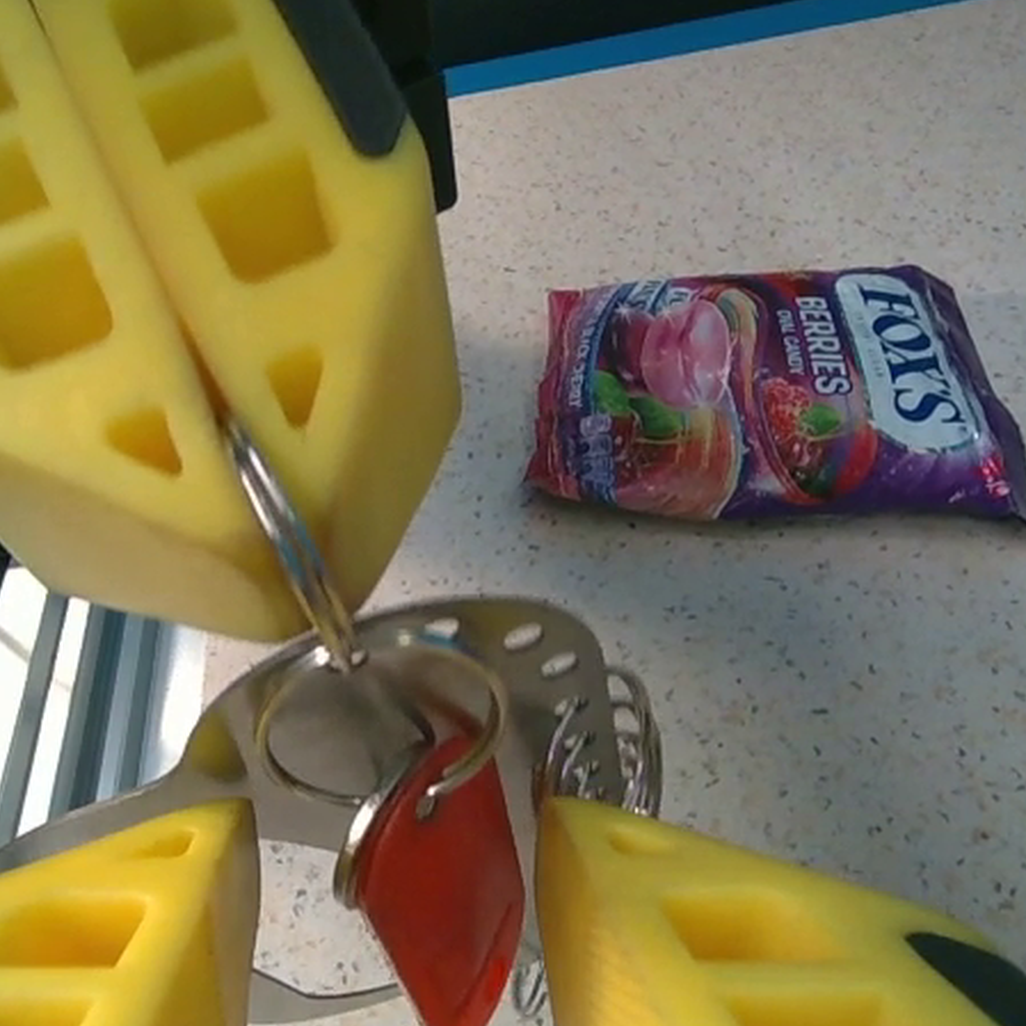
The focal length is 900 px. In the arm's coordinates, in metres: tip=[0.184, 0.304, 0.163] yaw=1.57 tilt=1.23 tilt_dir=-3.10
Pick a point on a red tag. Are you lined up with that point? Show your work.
Red tag: pixel (437, 880)
Spot straight below the gripper: (396, 844)
Gap right in the image: about 0.004 m
Gap up in the image: about -0.001 m
Image right, in the arm's axes = (cos(yaw), sin(yaw)) = (cos(1.57), sin(1.57)) = (0.001, 1.000)
Image up, in the arm's axes = (-sin(yaw), cos(yaw)) = (-1.000, 0.001)
Move = gap right * image right + gap up * image up = 0.004 * (0.001, 1.000) + (-0.001) * (-1.000, 0.001) = (0.001, 0.004) m
Target = tip + move = (0.184, 0.304) + (0.001, 0.004) = (0.185, 0.308) m
Length of the move = sqrt(0.001^2 + 0.004^2) = 0.004 m
Lined up (within 0.02 m)? 0.004 < 0.02, so yes
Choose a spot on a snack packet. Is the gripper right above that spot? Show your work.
Snack packet: pixel (794, 389)
Spot straight below the gripper: (396, 844)
Gap right in the image: about 0.124 m
Gap up in the image: about 0.199 m
Image right, in the arm's axes = (cos(yaw), sin(yaw)) = (cos(1.57), sin(1.57)) = (0.001, 1.000)
Image up, in the arm's axes = (-sin(yaw), cos(yaw)) = (-1.000, 0.001)
Move = gap right * image right + gap up * image up = 0.124 * (0.001, 1.000) + 0.199 * (-1.000, 0.001) = (-0.199, 0.124) m
Target = tip + move = (0.184, 0.304) + (-0.199, 0.124) = (-0.015, 0.428) m
Length of the move = sqrt((-0.199)^2 + 0.124^2) = 0.234 m
Lined up (within 0.02 m)? 0.234 >= 0.02, so no
